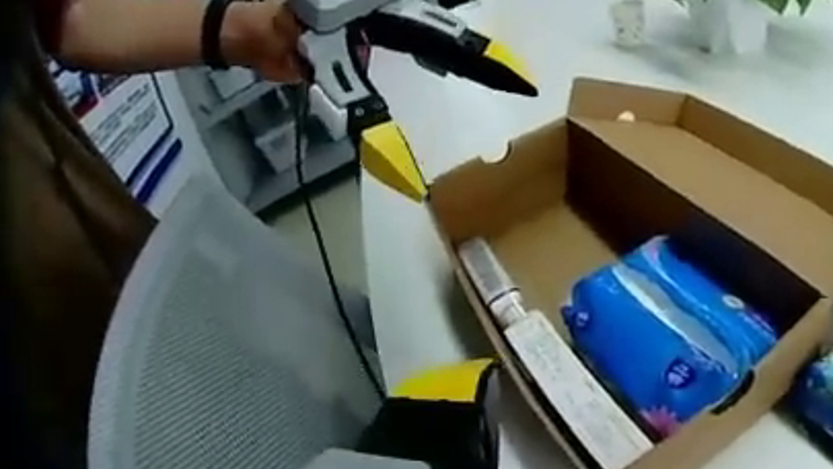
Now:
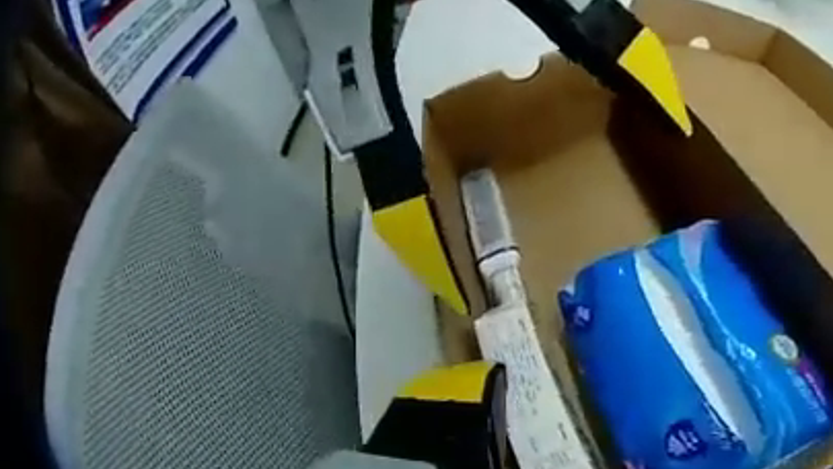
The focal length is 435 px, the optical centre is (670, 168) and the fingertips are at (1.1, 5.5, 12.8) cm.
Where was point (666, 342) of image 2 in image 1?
[652, 315]
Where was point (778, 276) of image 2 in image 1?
[718, 259]
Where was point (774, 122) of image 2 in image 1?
[696, 164]
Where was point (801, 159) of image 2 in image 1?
[719, 183]
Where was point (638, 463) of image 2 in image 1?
[649, 404]
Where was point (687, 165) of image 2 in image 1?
[634, 204]
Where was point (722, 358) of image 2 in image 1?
[693, 317]
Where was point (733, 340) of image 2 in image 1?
[697, 304]
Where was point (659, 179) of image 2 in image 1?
[612, 220]
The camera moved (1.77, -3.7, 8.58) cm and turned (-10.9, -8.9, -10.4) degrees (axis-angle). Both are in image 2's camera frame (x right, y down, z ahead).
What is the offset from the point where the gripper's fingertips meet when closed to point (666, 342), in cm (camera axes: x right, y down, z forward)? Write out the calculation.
Match in image 1: (652, 315)
Lens distortion: small
Corrected for the turn = (652, 315) rotated by (10.9, 8.9, 10.4) degrees = (701, 228)
Disparity in y = 228 - 342 = -114 px
Pixels from centre = 228 - 168 = 60 px
Depth = (focal length × move down - pixels from centre × move ahead) / disparity = (435 × (-3.7) - 60 × 8.58) / (-114) = (-1609.5 - 514.8) / (-114) = -2124.3 / (-114) = 18.6 cm
Right of the camera ≈ -0.2 cm
Down from the camera ≈ 7.9 cm
Offset = (right, down, depth) - fingertips = (-0.2, 7.9, 18.6) - (1.1, 5.5, 12.8) = (-1.3, 2.4, 5.8) cm
Between the fingers? no
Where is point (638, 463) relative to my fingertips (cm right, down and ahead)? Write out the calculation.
Match in image 1: (649, 404)
Lens distortion: too large to triangulate
Depth by eye ≈ 15.3 cm
Right of the camera ≈ -1.3 cm
Down from the camera ≈ 12.5 cm
Offset = (right, down, depth) - fingertips = (-1.3, 12.5, 15.3) - (1.1, 5.5, 12.8) = (-2.4, 7.0, 2.5) cm
Between the fingers? no
